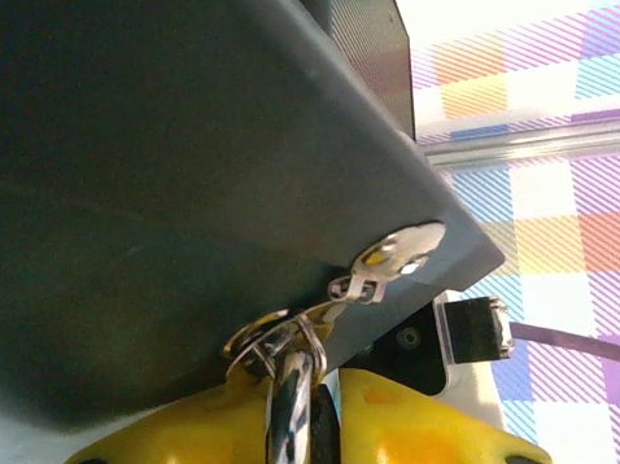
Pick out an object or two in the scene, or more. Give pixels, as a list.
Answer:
- key ring [278,337]
- padlock [291,395]
- loose key blade [404,252]

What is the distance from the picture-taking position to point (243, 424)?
2.82 inches

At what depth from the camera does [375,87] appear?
0.357 m

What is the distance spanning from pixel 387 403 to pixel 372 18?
343 millimetres

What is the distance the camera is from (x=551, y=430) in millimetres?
680

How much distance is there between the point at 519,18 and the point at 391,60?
9.46 inches

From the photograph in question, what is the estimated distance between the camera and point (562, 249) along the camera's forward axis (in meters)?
0.758

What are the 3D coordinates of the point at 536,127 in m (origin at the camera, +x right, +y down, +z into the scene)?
(0.345, -0.160, 0.775)

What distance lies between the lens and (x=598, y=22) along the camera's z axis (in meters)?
0.567

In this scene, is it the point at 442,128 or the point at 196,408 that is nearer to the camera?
the point at 196,408

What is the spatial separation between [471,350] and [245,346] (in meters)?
0.124

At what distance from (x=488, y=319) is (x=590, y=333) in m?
0.619

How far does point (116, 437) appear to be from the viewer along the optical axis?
2.69 inches

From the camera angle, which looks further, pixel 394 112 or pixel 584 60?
pixel 584 60

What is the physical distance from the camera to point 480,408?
7.15 inches

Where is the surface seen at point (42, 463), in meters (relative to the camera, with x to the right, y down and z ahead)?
(-0.046, 0.040, 0.087)

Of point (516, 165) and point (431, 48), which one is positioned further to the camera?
point (516, 165)

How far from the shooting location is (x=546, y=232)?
30.50 inches
